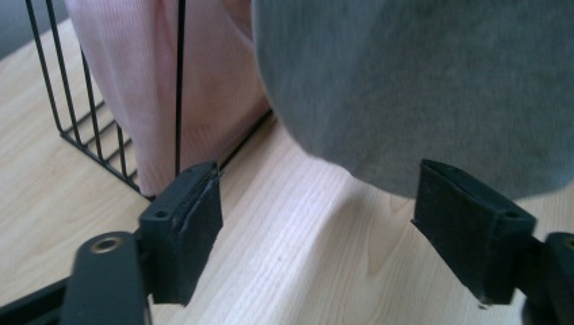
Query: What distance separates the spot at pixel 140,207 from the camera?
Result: About 10 in.
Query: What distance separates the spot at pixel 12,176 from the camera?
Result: About 10 in.
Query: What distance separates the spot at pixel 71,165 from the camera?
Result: About 11 in.
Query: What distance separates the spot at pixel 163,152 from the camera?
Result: About 8 in.
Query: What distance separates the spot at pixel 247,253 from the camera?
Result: About 9 in.
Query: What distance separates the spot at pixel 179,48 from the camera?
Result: About 6 in.
